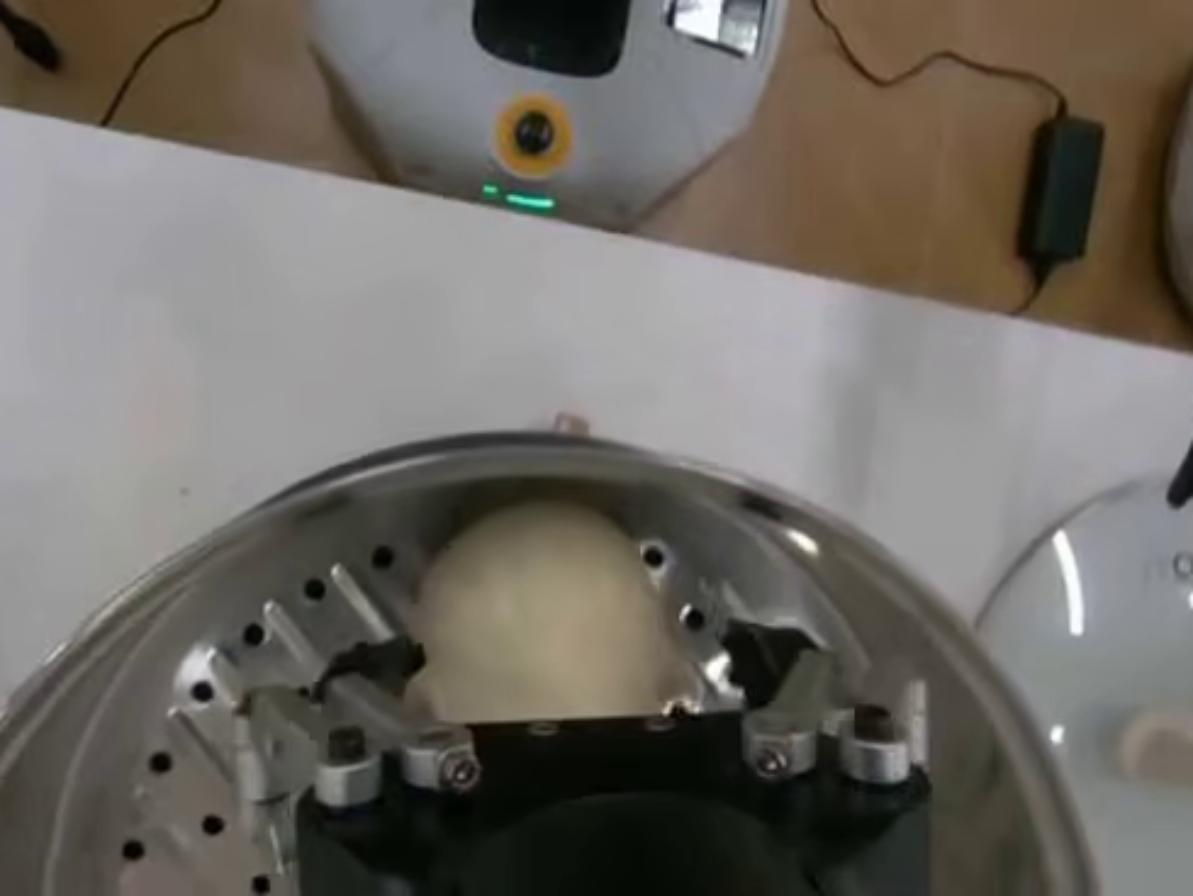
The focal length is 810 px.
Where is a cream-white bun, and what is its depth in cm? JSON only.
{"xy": [536, 612], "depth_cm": 20.8}
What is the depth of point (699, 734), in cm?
16.0
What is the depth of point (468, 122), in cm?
88.0
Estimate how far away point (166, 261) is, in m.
0.373
